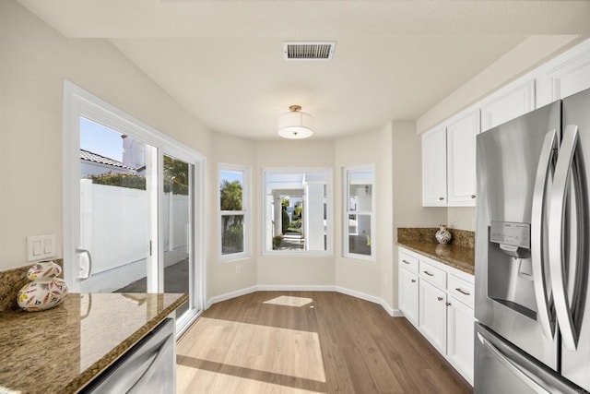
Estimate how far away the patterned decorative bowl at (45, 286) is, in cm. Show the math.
Edges: (17, 293), (67, 293)
Actual span ≈ 20.1 cm
Span in the image = 67 − 17 = 50 px
Focal length ≈ 280 px
Distance = focal length × actual span ÷ span in the image = 280 × 20.1 ÷ 50 = 112.6 cm
